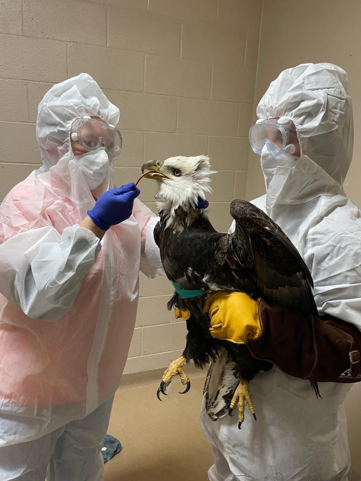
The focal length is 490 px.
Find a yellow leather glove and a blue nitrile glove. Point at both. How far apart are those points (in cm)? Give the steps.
Yellow leather glove: at (233, 316), depth ≈ 108.2 cm
Blue nitrile glove: at (114, 206), depth ≈ 127.8 cm
Gap across the image ≈ 38.8 cm
Depth gap = 127.8 - 108.2 = 19.6 cm
Distance = sqrt(gap across the image^2 + depth gap^2) = sqrt(38.8^2 + 19.6^2) = 43.5 cm
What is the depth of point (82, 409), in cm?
138.3
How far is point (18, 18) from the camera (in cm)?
178.4
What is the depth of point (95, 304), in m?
1.351
